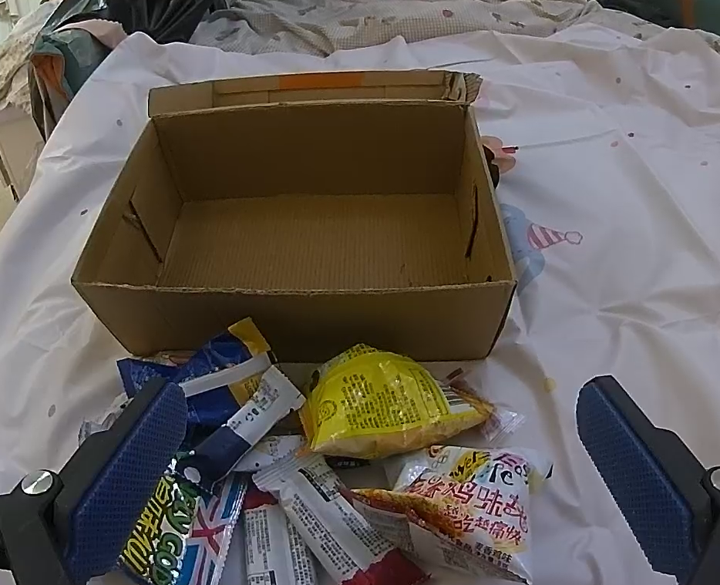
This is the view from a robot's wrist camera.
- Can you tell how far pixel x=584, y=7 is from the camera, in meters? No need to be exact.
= 0.97
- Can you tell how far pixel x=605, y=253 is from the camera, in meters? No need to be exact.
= 0.38
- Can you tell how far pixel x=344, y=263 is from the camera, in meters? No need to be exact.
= 0.40
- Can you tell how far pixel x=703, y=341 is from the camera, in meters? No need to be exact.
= 0.28
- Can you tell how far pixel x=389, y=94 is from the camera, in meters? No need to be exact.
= 0.52
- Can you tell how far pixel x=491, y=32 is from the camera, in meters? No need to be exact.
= 0.84
